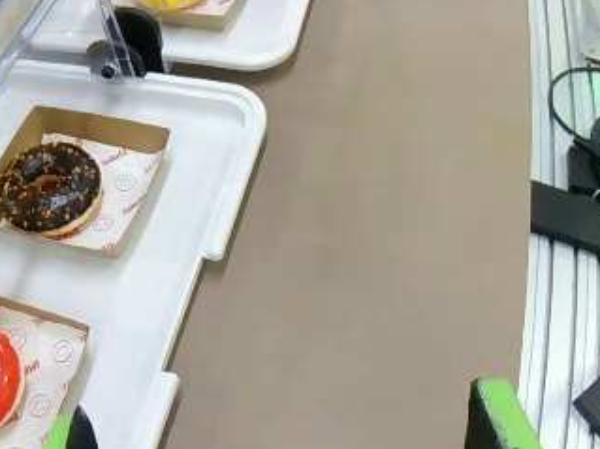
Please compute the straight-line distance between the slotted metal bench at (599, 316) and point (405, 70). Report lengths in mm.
~331 mm.
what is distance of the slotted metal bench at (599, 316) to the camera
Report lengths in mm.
~681 mm.
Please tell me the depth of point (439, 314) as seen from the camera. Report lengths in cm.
~52.5 cm.
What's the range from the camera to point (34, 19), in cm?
~44.4 cm.
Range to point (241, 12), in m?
~0.699 m.
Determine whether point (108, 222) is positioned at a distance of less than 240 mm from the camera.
No.
